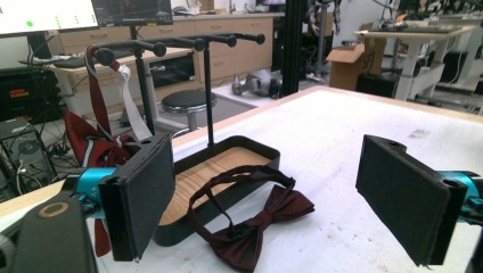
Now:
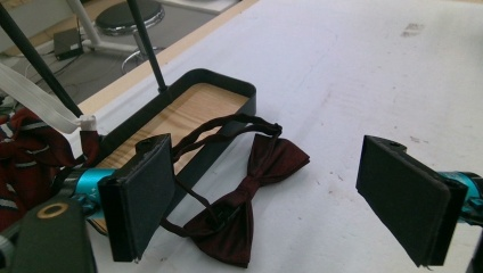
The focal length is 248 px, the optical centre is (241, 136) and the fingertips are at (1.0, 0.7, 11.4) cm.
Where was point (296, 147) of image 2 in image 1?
[305, 197]
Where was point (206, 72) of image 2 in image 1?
[245, 139]
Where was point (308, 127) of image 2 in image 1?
[318, 189]
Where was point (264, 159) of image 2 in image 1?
[278, 201]
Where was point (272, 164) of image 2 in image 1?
[284, 206]
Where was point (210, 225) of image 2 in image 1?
[229, 236]
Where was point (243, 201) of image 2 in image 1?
[257, 225]
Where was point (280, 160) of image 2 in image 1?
[291, 205]
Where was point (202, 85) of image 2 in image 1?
[239, 148]
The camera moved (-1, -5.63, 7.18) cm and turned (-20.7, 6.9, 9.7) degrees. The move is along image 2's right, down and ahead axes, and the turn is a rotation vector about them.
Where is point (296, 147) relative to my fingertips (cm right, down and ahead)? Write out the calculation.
In image 1: (305, 197)
Lens distortion: small
With the camera's turn undone = (305, 197) rotated by (20.7, -6.9, -9.7) degrees = (275, 97)
Disparity in y = 97 − 147 = -50 px
Pixels from centre = 97 − 136 = -39 px
Depth = (focal length × move down − pixels from centre × move ahead) ÷ disparity = (248 × (-5.63) − (-39) × 7.18) ÷ (-50) = (-1396.24 − (-280.02)) ÷ (-50) = -1116.22 ÷ (-50) = 22.3 cm
Right of the camera = (x − centre x) × depth ÷ focal length = (296 − 241) × 22.3 ÷ 248 = 4.9 cm
Down from the camera = (y − centre y) × depth ÷ focal length = (147 − 136) × 22.3 ÷ 248 = 1.0 cm
From the fingertips = (right, down, depth) − fingertips = (4.9, 1.0, 22.3) − (1.0, 0.7, 11.4) = (3.9, 0.3, 10.9) cm
Between the fingers? no
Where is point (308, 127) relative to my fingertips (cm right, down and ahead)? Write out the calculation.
In image 1: (318, 189)
Lens distortion: small
With the camera's turn undone = (318, 189) rotated by (20.7, -6.9, -9.7) degrees = (286, 88)
Disparity in y = 88 − 127 = -39 px
Pixels from centre = 88 − 136 = -48 px
Depth = (focal length × move down − pixels from centre × move ahead) ÷ disparity = (248 × (-5.63) − (-48) × 7.18) ÷ (-39) = (-1396.24 − (-344.64)) ÷ (-39) = -1051.6 ÷ (-39) = 27.0 cm
Right of the camera = (x − centre x) × depth ÷ focal length = (308 − 241) × 27.0 ÷ 248 = 7.3 cm
Down from the camera = (y − centre y) × depth ÷ focal length = (127 − 136) × 27.0 ÷ 248 = -1.0 cm
From the fingertips = (right, down, depth) − fingertips = (7.3, -1.0, 27.0) − (1.0, 0.7, 11.4) = (6.3, -1.7, 15.6) cm
Between the fingers? no
